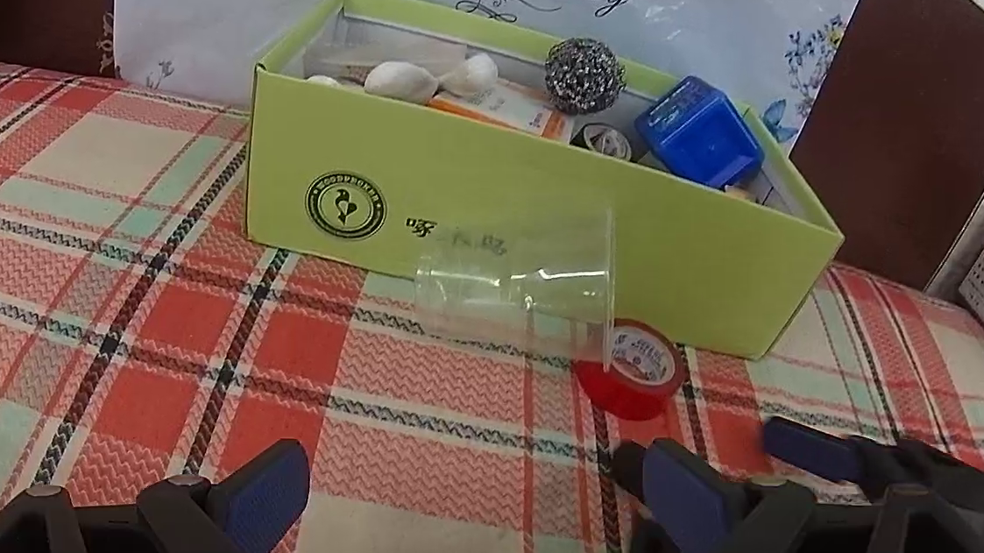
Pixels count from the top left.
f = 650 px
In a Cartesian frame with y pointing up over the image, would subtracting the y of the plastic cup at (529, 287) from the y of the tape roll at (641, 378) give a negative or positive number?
negative
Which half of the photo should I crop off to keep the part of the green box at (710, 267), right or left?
left
